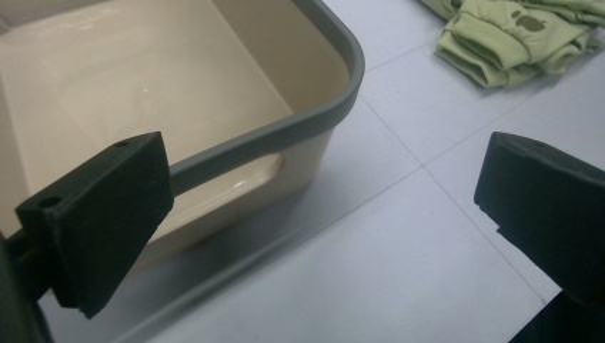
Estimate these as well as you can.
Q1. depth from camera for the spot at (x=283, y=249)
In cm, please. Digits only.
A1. 18.4

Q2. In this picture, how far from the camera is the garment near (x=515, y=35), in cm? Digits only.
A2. 24.1

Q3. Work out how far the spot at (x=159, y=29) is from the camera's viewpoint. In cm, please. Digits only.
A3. 26.1

